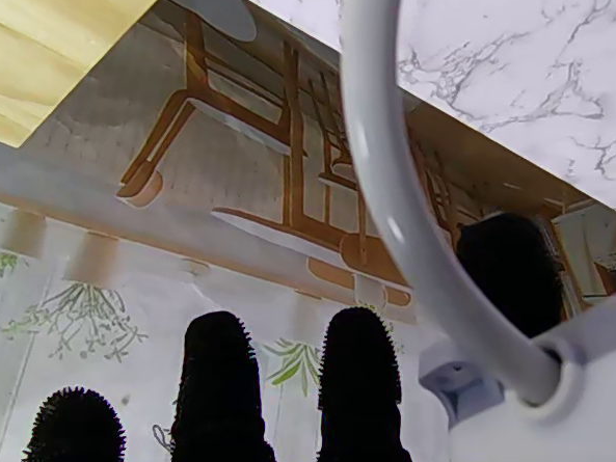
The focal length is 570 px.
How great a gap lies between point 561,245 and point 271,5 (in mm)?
803

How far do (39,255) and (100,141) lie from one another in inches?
5.01

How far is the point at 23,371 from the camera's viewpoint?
1.516 feet

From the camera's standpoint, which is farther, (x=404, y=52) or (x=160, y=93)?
(x=160, y=93)

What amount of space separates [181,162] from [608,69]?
1.324ft

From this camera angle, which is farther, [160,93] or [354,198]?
[354,198]

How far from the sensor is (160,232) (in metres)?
0.559

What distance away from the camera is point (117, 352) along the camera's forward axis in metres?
0.497

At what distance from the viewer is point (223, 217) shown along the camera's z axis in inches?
23.54

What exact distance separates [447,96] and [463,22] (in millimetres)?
93

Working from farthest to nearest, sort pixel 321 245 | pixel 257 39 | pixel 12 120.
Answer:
pixel 257 39 > pixel 321 245 > pixel 12 120

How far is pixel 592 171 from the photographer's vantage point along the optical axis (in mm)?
558

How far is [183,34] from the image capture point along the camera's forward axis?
67.1 centimetres

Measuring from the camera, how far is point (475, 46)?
0.432 metres

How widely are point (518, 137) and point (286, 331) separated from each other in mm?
299

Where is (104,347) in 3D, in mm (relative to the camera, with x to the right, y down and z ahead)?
(-169, 99, 495)

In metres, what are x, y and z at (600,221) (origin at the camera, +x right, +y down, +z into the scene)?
(0.617, -0.020, 1.137)

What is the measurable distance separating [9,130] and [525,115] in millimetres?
398

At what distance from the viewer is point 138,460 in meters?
0.474

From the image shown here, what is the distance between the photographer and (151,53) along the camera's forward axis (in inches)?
25.10

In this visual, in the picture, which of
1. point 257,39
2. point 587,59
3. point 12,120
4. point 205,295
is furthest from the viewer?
point 257,39

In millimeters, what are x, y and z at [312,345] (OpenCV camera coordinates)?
(6, 119, 587)

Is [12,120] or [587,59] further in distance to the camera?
[587,59]
